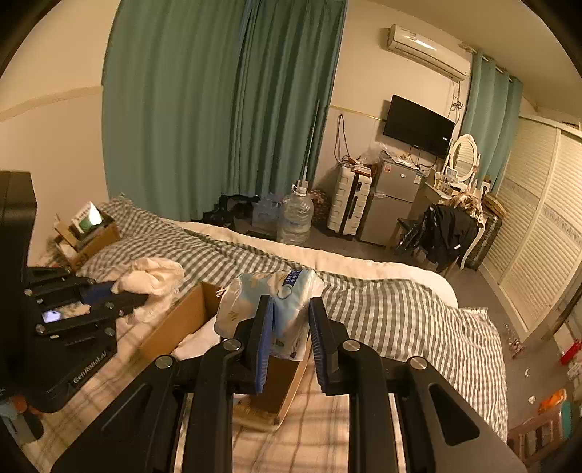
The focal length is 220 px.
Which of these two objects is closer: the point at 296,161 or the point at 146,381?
the point at 146,381

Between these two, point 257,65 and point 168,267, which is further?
point 257,65

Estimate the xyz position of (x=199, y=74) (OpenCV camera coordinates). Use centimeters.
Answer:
(-64.0, -118.2, 112.9)

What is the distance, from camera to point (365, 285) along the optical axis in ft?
1.709

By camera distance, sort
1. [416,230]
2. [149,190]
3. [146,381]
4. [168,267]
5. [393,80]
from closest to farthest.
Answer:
[146,381] → [168,267] → [149,190] → [416,230] → [393,80]

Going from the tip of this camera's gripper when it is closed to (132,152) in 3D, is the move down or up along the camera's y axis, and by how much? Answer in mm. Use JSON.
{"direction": "up", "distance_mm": 498}

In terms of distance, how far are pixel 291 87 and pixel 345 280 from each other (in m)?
1.967

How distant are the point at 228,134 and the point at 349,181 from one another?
50.39 inches

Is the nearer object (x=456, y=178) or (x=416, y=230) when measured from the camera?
(x=416, y=230)

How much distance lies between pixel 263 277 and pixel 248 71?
7.622 feet

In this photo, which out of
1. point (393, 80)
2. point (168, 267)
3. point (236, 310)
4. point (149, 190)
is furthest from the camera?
point (393, 80)

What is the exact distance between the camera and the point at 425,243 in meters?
1.238

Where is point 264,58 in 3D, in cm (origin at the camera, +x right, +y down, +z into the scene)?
(-26.1, -179.5, 161.5)

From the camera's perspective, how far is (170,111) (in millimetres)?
1029

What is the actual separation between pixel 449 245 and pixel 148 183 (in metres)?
1.795

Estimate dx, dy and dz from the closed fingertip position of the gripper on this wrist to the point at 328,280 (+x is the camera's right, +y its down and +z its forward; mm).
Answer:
(90, 52, 410)

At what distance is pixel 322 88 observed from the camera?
1.749 metres

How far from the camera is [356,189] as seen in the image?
1762 mm

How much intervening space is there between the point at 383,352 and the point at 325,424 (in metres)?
0.163

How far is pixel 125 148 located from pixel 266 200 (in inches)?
52.99

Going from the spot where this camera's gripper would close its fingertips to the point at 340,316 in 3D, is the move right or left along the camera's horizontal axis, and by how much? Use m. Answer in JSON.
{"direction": "right", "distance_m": 0.096}

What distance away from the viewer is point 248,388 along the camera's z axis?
2.47 inches

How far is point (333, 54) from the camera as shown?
150.1cm

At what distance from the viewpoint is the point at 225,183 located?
88.70 inches

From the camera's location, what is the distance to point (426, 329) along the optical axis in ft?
1.208

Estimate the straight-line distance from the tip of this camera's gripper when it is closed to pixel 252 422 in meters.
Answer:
0.217

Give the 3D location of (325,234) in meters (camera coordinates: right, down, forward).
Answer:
(0.314, -0.090, 2.047)
